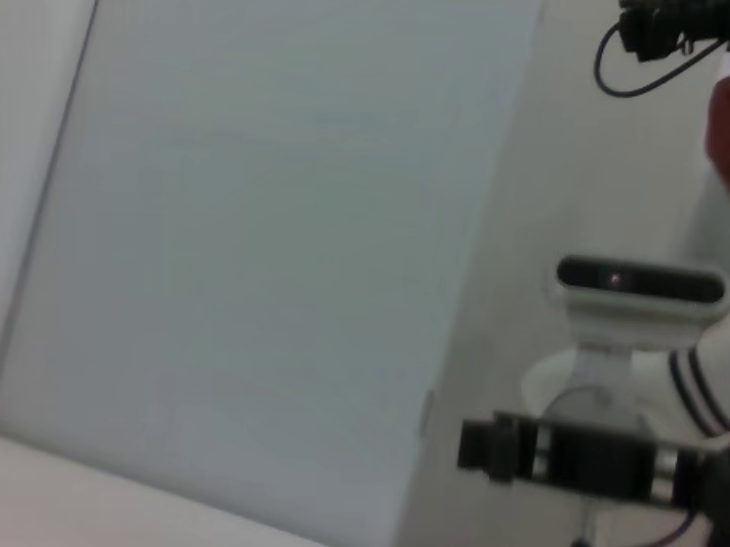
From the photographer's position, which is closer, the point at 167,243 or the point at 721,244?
the point at 167,243

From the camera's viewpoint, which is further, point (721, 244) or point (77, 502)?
point (721, 244)

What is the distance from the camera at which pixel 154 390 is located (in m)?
0.90

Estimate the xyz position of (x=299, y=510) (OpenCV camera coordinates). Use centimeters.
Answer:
(-6.0, 21.5, 89.1)

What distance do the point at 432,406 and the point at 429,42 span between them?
32.3 centimetres

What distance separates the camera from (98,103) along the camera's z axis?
893mm

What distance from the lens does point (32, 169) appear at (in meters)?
0.86

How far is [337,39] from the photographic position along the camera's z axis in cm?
87.2

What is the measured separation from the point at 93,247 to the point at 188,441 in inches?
7.89

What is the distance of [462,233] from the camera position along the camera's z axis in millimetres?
873

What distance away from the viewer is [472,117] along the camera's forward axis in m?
0.87

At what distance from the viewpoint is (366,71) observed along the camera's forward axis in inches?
34.28

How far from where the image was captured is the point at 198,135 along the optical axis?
2.909 ft

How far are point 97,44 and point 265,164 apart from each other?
19.5cm

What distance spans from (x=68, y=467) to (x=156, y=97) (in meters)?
0.35

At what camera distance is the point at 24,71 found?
31.60 inches

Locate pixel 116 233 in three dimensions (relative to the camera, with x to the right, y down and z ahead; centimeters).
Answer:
(-23.1, -3.7, 89.6)

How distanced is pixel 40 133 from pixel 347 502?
16.95 inches

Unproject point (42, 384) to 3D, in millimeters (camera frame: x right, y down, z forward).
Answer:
(-302, 104, 906)

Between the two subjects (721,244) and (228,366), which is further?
(721,244)

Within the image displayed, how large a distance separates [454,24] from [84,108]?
0.35 metres
